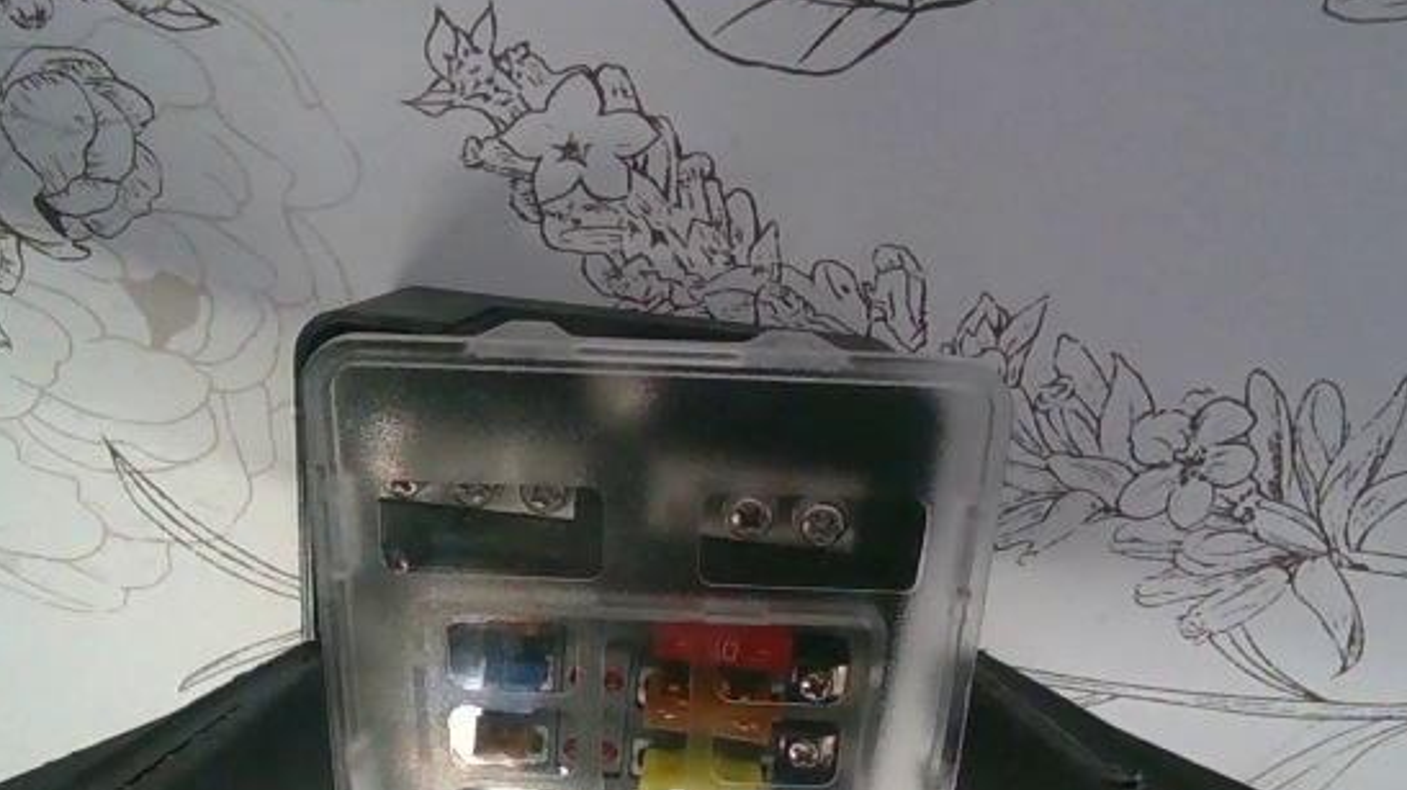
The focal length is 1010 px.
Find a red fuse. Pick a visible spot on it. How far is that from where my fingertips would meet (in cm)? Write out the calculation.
Where the fingertips would meet: pixel (617, 671), depth ~ 14.9 cm
Red fuse: pixel (754, 647), depth ~ 12.8 cm
Forward = object depth - fingertip depth = 12.8 - 14.9 = -2.1 cm
Right of the fingertips ~ 1.8 cm
Down from the fingertips ~ -0.6 cm
Total distance = sqrt(forward**2 + right**2 + down**2) = sqrt((-2.1)**2 + 1.8**2 + (-0.6)**2) = 2.8 cm
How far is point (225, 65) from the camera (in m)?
0.152
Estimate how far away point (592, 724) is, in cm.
13.2
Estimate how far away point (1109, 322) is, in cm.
15.5
